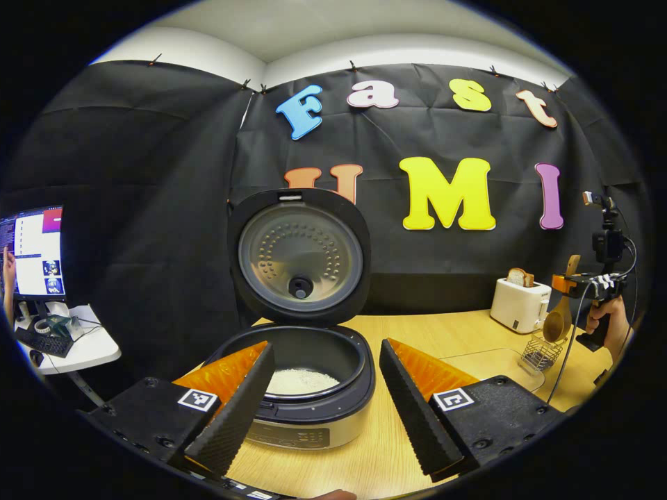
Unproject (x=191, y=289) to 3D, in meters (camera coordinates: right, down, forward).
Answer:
(-0.562, 0.175, 0.732)

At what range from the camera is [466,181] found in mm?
616

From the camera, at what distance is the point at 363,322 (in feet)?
2.253

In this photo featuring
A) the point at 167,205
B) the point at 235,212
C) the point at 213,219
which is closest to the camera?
the point at 235,212

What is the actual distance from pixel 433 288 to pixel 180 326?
3.199ft

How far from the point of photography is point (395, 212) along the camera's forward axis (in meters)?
0.711

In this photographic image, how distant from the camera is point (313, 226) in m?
0.292

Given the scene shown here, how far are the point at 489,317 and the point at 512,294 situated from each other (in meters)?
0.162

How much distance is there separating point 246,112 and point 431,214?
1070mm

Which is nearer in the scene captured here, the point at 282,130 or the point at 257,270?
the point at 257,270

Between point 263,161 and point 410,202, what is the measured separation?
633 millimetres

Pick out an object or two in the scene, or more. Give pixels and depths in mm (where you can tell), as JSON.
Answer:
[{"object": "rice cooker", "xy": [306, 410], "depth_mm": 145}, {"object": "chopstick holder", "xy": [540, 354]}]

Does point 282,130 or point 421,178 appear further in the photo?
point 282,130

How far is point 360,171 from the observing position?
2.441 ft

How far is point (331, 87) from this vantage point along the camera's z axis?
76.4cm

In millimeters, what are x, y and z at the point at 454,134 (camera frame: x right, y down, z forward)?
(438, -479, 611)

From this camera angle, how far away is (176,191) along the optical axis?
677 millimetres

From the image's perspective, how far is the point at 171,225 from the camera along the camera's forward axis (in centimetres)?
67.5
